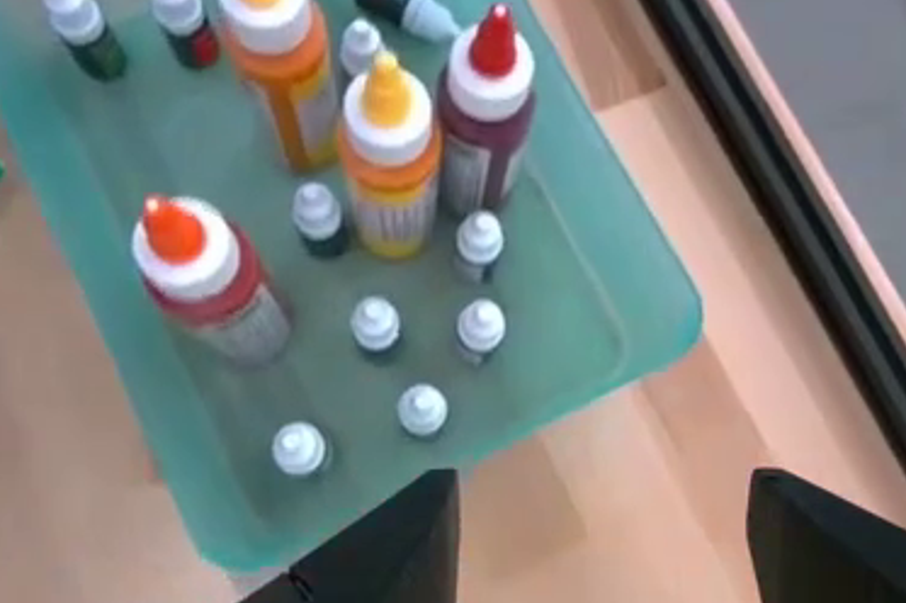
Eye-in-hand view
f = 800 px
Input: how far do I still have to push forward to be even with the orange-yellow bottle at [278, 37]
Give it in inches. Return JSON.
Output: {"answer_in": 7.1}
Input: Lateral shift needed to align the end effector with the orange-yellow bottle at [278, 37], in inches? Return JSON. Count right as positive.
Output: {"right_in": -3.9}
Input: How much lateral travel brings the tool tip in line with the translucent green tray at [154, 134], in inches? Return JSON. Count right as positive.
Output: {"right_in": -7.0}
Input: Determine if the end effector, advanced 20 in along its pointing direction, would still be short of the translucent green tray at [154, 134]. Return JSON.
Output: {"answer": false}
